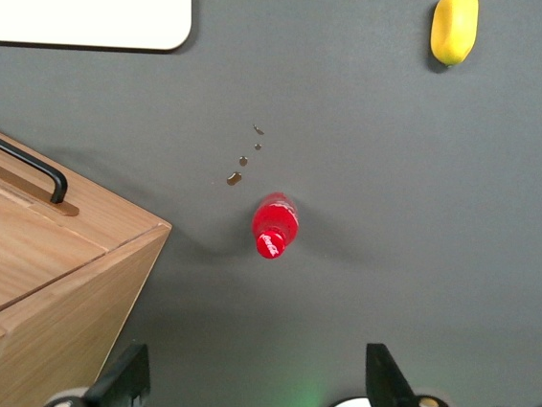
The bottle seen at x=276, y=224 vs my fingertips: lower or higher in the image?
In the image, the bottle seen at x=276, y=224 appears higher than the fingertips.
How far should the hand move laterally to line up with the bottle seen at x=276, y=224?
Close to 0.8 cm right.
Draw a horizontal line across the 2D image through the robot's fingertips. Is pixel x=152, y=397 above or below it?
Pixel x=152, y=397 appears below the robot's fingertips in the 2D image.
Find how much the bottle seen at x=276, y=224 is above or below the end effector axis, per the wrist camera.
Roughly 2.5 cm up.
